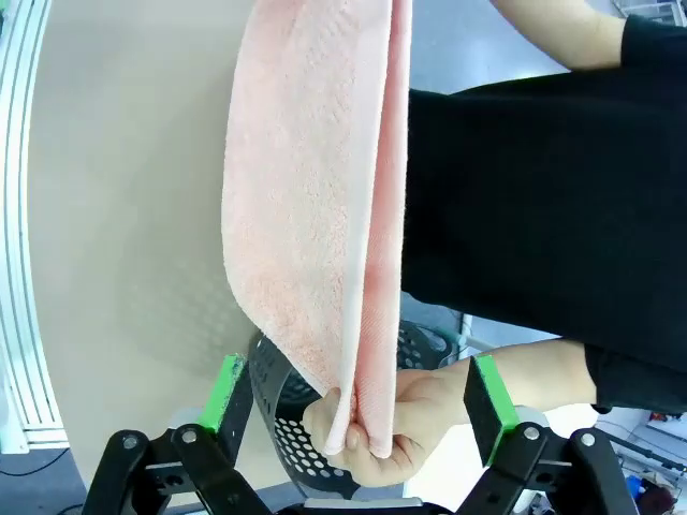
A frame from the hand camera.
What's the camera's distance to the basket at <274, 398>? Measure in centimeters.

Maybe 42.6 cm.

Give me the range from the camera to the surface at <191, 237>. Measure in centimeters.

It's roughly 52.4 cm from the lens.

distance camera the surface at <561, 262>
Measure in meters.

Roughly 0.434 m.

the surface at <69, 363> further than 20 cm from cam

Yes

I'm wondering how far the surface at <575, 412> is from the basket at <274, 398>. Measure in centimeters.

Somewhere around 142.0 cm.

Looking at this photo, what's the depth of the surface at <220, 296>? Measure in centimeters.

Maybe 55.6 cm.

